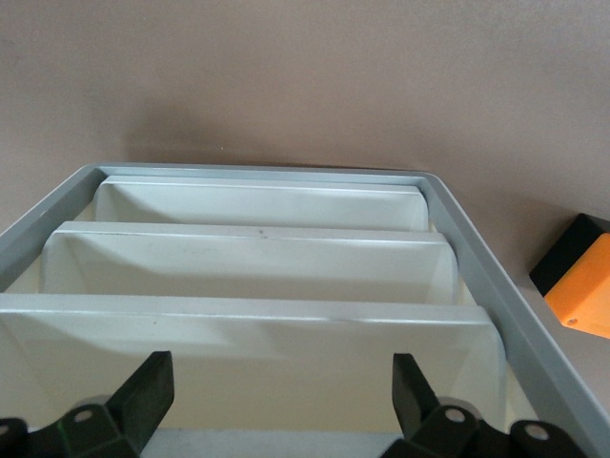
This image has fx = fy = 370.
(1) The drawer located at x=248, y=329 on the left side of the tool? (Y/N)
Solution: Y
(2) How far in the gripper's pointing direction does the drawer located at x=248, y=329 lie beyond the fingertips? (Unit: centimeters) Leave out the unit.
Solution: 2.0
